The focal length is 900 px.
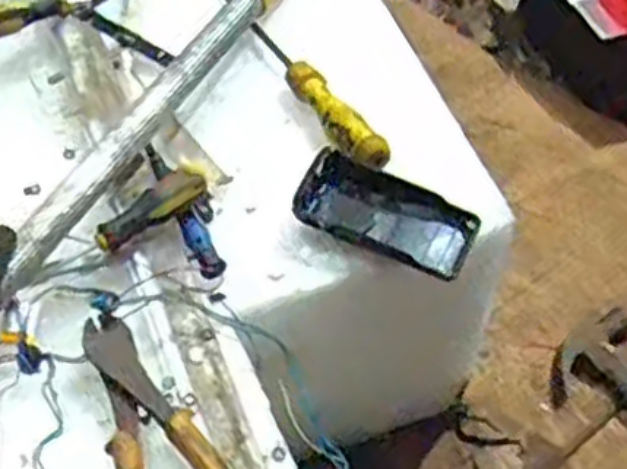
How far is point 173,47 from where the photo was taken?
2.365 feet

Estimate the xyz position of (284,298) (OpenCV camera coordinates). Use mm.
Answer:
(-19, 42, 585)

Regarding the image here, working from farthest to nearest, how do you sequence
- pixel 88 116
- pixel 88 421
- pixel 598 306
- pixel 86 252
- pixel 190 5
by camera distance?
pixel 598 306 > pixel 190 5 > pixel 88 116 > pixel 86 252 > pixel 88 421

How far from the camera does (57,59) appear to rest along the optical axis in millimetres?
684

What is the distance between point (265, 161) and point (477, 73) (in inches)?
27.67

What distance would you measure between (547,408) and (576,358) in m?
0.056

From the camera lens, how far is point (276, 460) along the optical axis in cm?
51.2

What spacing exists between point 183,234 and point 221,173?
0.207ft

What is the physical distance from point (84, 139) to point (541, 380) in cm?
51.1

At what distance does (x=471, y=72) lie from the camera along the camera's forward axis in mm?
1289

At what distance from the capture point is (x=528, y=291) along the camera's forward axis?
981 millimetres

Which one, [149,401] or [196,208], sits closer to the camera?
[149,401]

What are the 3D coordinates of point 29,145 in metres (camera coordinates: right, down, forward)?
(-0.203, -0.064, 0.634)

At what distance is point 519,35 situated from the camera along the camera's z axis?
130.9cm

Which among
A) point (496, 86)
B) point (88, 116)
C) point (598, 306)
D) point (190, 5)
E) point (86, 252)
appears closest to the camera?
point (86, 252)

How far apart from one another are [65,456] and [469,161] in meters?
0.345

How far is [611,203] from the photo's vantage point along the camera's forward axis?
1.124 metres

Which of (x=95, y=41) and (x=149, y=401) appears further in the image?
(x=95, y=41)

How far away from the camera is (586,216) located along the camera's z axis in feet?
3.616

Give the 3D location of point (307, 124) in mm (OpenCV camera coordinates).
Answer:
(-5, -80, 667)

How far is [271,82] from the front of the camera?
0.693 metres

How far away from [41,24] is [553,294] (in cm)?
60.3
